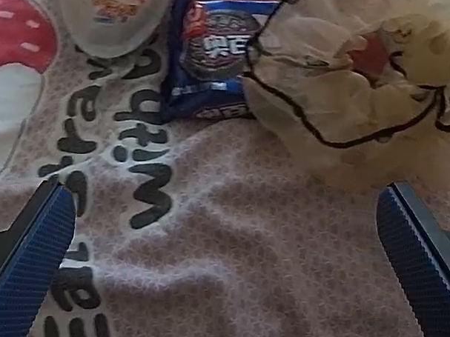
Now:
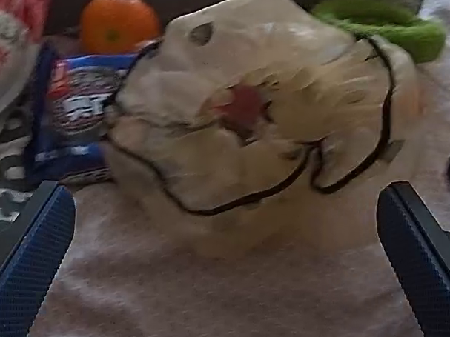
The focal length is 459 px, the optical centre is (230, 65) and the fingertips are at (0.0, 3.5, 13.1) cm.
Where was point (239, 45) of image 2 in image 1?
out of view
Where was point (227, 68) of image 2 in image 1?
[365, 16]
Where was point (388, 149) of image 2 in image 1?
out of view
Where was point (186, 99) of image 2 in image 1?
[323, 43]
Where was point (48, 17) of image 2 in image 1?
out of view
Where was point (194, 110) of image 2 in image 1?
[331, 53]
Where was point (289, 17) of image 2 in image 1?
out of view
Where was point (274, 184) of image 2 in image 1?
[405, 120]
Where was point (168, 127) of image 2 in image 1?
[309, 66]
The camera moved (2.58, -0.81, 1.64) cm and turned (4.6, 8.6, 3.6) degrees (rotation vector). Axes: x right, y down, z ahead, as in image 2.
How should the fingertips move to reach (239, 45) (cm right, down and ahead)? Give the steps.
Match in image 1: out of view, so can't triangulate
Depth by eye ≈ 14.3 cm
Right of the camera = (x − centre x) × depth / focal length = (239 − 230) × 14.3 / 459 = 0.3 cm
Down from the camera = (y − centre y) × depth / focal length = (45 − 65) × 14.3 / 459 = -0.6 cm
Offset = (right, down, depth) − fingertips = (0.3, -0.6, 14.3) − (0.0, 3.5, 13.1) = (0.3, -4.1, 1.2) cm
Would the fingertips close on that exact spot? no
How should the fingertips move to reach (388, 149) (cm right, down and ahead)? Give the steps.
Match in image 1: out of view, so can't triangulate
Depth by eye ≈ 12.2 cm
Right of the camera ≈ 4.5 cm
Down from the camera ≈ 2.4 cm
Offset = (right, down, depth) − fingertips = (4.5, 2.4, 12.2) − (0.0, 3.5, 13.1) = (4.5, -1.1, -0.9) cm
Would the fingertips close on that exact spot? maybe
